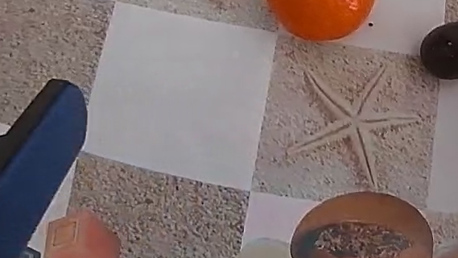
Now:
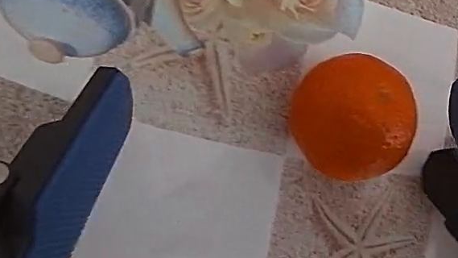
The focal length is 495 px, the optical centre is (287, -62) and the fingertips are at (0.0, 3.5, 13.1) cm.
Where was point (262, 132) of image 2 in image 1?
[256, 13]
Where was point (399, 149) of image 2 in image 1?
[355, 7]
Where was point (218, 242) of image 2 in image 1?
[217, 107]
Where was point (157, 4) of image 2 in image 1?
out of view
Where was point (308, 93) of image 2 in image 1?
out of view
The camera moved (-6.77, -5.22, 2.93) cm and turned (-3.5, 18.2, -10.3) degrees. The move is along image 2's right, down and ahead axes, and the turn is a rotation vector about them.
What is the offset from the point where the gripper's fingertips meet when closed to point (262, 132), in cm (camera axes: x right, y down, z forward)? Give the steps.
Match in image 1: (256, 13)
Lens distortion: noticeable, but triangulation still works here
Without the rotation = (256, 13) rotated by (3.5, -18.2, 10.3) degrees = (79, -35)
Parallax in x = 79 - 262 = -183 px
Pixels from centre = 79 - 287 = -208 px
Depth = (focal length * move right - pixels from centre * move ahead) / parallax = (495 * (-6.77) - (-208) * 2.93) / (-183) = (-3351.15 - (-609.44)) / (-183) = -2741.71 / (-183) = 15.0 cm
Right of the camera: about -0.8 cm
Down from the camera: about 6.2 cm
From the fingertips = (right, down, depth) - fingertips = (-0.8, 6.2, 15.0) - (0.0, 3.5, 13.1) = (-0.8, 2.7, 1.9) cm
Between the fingers? no
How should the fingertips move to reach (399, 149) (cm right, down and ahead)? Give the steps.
Match in image 1: (355, 7)
Lens distortion: noticeable, but triangulation still works here
Without the rotation = (355, 7) rotated by (3.5, -18.2, 10.3) degrees = (186, -26)
Parallax in x = 186 - 399 = -213 px
Pixels from centre = 186 - 287 = -101 px
Depth = (focal length * move right - pixels from centre * move ahead) / parallax = (495 * (-6.77) - (-101) * 2.93) / (-213) = (-3351.15 - (-295.93)) / (-213) = -3055.22 / (-213) = 14.3 cm
Right of the camera: about 3.5 cm
Down from the camera: about 6.6 cm
From the fingertips = (right, down, depth) - fingertips = (3.5, 6.6, 14.3) - (0.0, 3.5, 13.1) = (3.5, 3.1, 1.2) cm
Between the fingers? no
